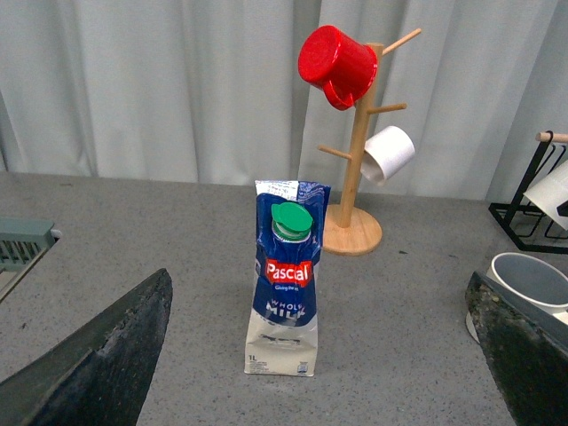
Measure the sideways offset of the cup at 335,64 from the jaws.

The sideways correction needed to align the end effector with the cup at 335,64 is 4.7 centimetres right.

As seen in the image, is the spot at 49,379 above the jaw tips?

No.

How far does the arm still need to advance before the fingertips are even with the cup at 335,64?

The gripper's remaining advance to be level with the cup at 335,64 is 34.2 centimetres.

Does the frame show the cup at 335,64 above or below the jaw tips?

The cup at 335,64 appears above the jaw tips in the frame.

